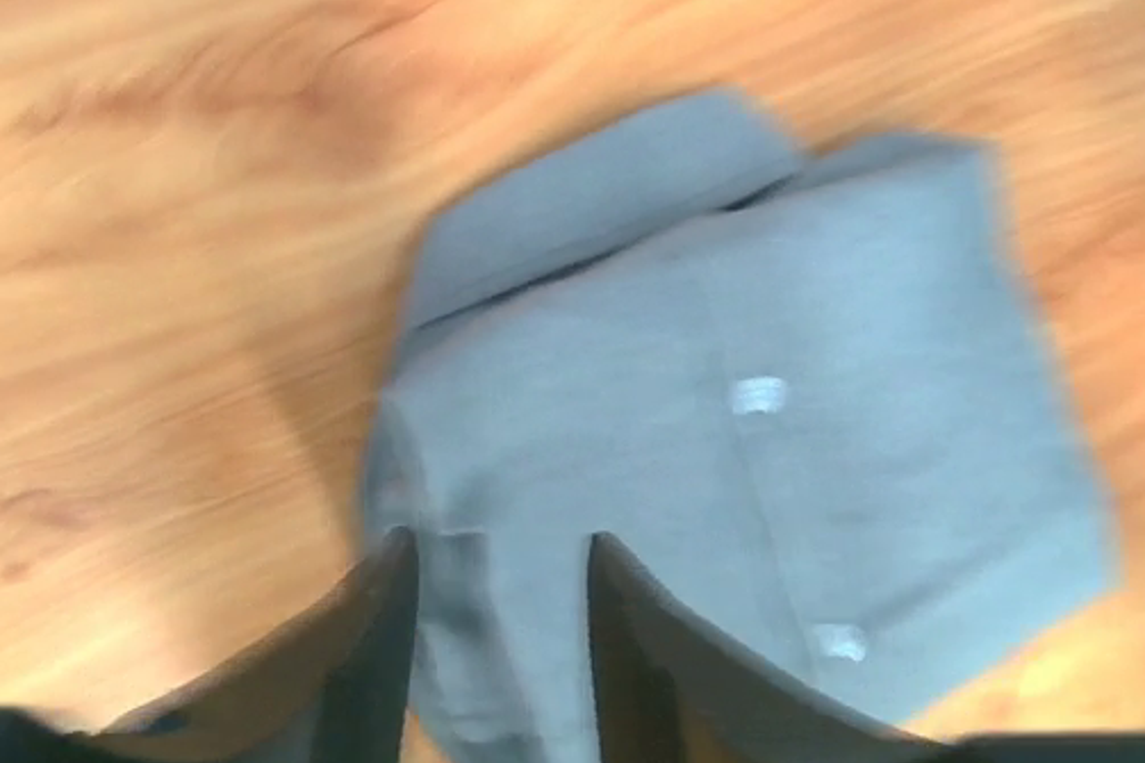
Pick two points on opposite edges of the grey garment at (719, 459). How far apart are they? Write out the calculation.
Physical size ≈ 22.9 cm
Opposite edges: (528, 167), (890, 720)
Size in pixels = √((890 - 528)² + (720 - 167)²) = 661 px
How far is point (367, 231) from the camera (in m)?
0.302
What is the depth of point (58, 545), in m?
0.277
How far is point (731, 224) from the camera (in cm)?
27.7
